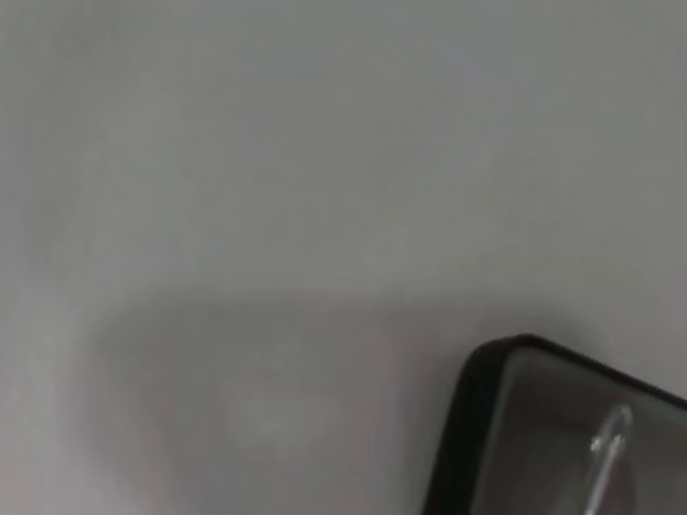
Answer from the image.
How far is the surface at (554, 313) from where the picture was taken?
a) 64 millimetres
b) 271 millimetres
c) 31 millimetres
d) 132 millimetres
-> b)
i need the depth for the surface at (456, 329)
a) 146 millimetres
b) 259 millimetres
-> b)
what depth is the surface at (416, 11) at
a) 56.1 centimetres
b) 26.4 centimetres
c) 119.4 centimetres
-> b)
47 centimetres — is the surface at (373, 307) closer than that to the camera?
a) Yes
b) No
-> a)
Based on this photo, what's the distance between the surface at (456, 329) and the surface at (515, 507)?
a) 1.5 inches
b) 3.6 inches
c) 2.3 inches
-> a)
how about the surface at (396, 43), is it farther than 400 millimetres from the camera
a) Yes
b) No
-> b)
